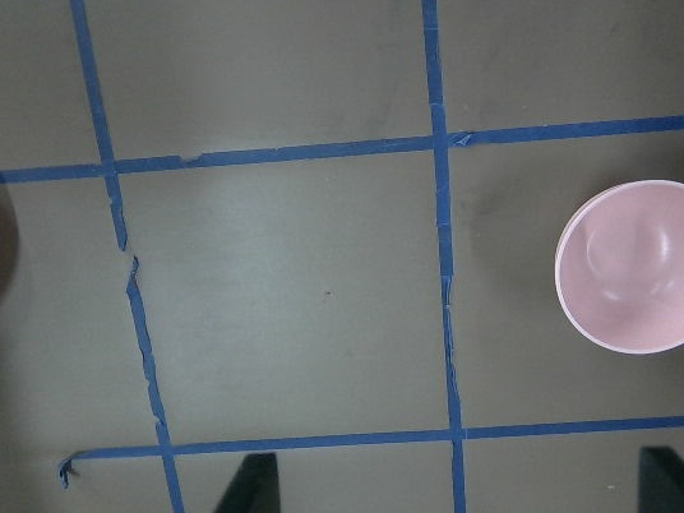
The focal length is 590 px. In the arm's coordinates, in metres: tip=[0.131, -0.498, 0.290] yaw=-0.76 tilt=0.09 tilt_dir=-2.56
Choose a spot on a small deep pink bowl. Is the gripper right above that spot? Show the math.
Small deep pink bowl: at (647, 255)
Where the gripper would land: (437, 252)
Gap right in the picture ≈ 0.155 m
Gap up in the picture ≈ -0.005 m
Picture right, in the arm's axes = (cos(yaw), sin(yaw)) = (cos(-0.76), sin(-0.76)) = (0.725, -0.689)
Picture up, in the arm's axes = (-sin(yaw), cos(yaw)) = (0.689, 0.725)
Move = gap right * picture right + gap up * picture up = 0.155 * (0.725, -0.689) + (-0.005) * (0.689, 0.725) = (0.109, -0.110) m
New position = tip + move = (0.131, -0.498) + (0.109, -0.110) = (0.240, -0.608) m
Length of the move = sqrt(0.109^2 + (-0.110)^2) = 0.155 m
Lined up (within 0.02 m)? 0.155 >= 0.02, so no
